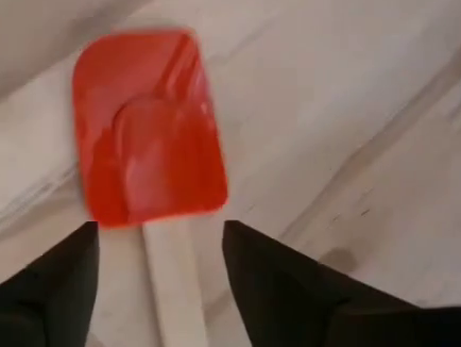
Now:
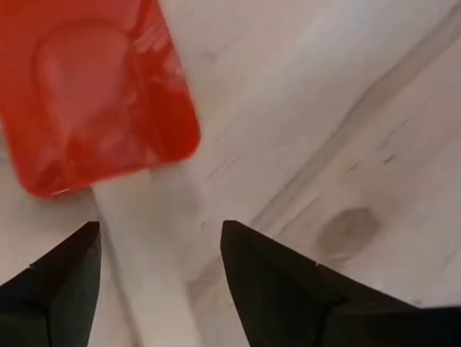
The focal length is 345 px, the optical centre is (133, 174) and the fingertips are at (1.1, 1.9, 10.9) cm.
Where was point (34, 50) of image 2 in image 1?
[114, 114]
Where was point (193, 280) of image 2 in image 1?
[211, 303]
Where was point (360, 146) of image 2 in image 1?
[345, 199]
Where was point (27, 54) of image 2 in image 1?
[108, 116]
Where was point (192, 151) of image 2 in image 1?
[221, 202]
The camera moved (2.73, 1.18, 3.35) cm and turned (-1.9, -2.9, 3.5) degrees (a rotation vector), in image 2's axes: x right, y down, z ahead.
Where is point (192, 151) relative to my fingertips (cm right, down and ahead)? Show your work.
In image 1: (221, 202)
Lens distortion: small
Corrected for the turn = (221, 202) rotated by (1.9, 2.9, -3.5) degrees = (241, 185)
Parallax in x = 241 − 192 = 49 px
Pixels from centre = 241 − 133 = 108 px
Depth = (focal length × move right − pixels from centre × move ahead) ÷ parallax = (345 × 2.73 − 108 × 3.35) ÷ 49 = (941.85 − 361.8) ÷ 49 = 580.05 ÷ 49 = 11.8 cm
Right of the camera = (x − centre x) × depth ÷ focal length = (192 − 133) × 11.8 ÷ 345 = 2.0 cm
Down from the camera = (y − centre y) × depth ÷ focal length = (151 − 174) × 11.8 ÷ 345 = -0.8 cm
Offset = (right, down, depth) − fingertips = (2.0, -0.8, 11.8) − (1.1, 1.9, 10.9) = (0.9, -2.7, 0.9) cm
Would closing now pinch that exact spot? no
